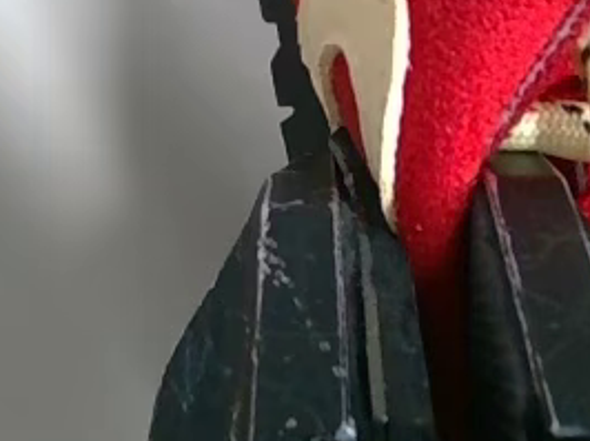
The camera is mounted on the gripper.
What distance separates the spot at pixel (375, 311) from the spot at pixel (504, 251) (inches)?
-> 0.5 in
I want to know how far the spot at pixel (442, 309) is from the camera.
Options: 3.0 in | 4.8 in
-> 3.0 in
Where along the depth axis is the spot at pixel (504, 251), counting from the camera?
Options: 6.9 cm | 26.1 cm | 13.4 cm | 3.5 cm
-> 6.9 cm
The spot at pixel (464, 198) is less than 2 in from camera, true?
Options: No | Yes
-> No
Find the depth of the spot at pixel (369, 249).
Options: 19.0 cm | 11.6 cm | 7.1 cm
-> 7.1 cm
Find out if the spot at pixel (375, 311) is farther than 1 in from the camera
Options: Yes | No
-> Yes
